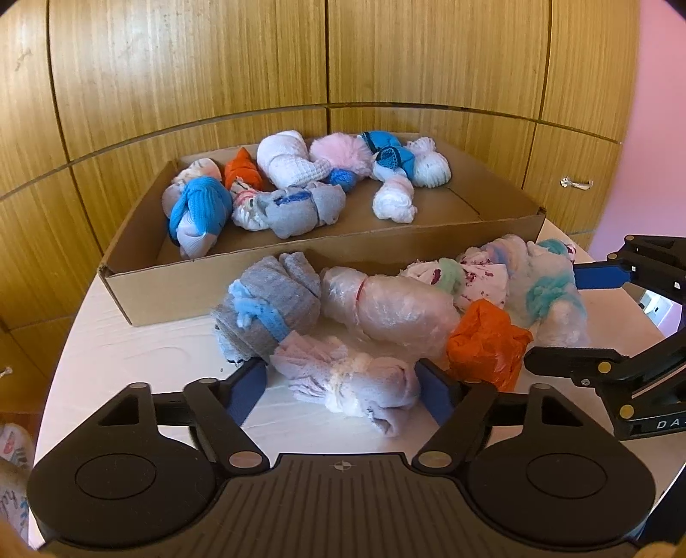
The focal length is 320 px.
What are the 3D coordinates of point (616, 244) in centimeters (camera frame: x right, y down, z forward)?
(63.3, -10.8, 53.3)

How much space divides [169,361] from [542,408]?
18.4 centimetres

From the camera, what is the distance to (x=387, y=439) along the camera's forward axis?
5.25 inches

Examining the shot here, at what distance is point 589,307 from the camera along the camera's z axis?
0.629 ft

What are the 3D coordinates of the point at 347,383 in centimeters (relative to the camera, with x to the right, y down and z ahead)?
(0.1, 3.8, 12.6)

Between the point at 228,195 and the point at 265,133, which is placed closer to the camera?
the point at 228,195

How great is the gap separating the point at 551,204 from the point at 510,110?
0.760 feet

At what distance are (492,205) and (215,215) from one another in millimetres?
237

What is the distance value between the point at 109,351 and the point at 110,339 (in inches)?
0.43

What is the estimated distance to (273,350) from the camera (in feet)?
0.466

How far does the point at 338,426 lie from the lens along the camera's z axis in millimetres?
140

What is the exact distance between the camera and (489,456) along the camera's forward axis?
0.057 meters

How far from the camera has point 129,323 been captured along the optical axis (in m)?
0.178

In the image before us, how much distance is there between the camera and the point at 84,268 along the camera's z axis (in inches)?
14.36

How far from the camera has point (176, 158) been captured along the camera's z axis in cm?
31.7

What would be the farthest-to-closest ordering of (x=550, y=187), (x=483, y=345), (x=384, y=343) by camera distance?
1. (x=550, y=187)
2. (x=384, y=343)
3. (x=483, y=345)

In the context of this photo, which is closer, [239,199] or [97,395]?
[97,395]

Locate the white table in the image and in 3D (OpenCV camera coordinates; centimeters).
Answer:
(150, 344), at (-12.3, 3.3, 17.3)

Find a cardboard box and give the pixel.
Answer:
(240, 275)
